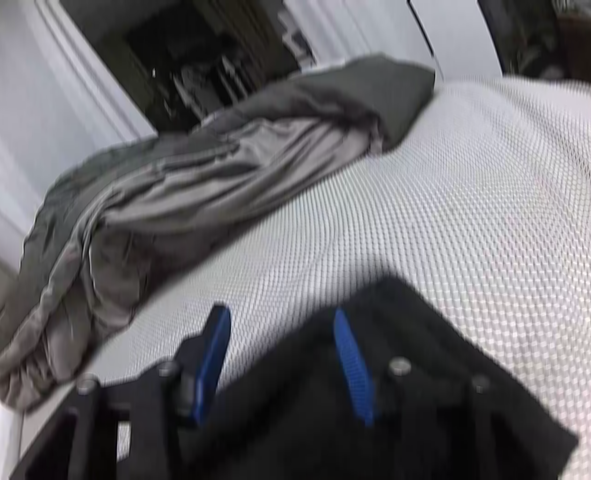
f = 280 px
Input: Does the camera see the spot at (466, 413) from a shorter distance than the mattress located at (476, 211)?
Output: yes
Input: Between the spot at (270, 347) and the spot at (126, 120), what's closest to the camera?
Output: the spot at (270, 347)
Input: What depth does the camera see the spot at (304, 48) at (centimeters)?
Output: 184.8 cm
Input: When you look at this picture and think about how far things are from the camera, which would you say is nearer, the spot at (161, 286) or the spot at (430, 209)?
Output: the spot at (430, 209)
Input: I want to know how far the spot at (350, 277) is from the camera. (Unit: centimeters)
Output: 35.4 cm
